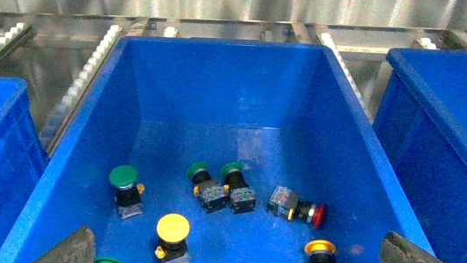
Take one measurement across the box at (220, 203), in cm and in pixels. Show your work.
Physical size ≈ 34.2 cm
Edges: (27, 203), (407, 203)
Apparent size = 407 - 27 = 380 px
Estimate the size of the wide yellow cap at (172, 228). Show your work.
Physical size ≈ 4.0 cm
Edges: (157, 228), (189, 228)
Apparent size = 189 - 157 = 32 px
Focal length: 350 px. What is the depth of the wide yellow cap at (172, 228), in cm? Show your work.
Depth = focal length × physical size / apparent size = 350 × 4.0 / 32 = 43.8 cm
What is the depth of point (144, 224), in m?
0.51
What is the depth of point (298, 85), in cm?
64.2
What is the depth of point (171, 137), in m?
0.68
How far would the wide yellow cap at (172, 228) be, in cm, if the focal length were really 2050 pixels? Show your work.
Depth = focal length × physical size / apparent size = 2050 × 4.0 / 32 = 256.2 cm
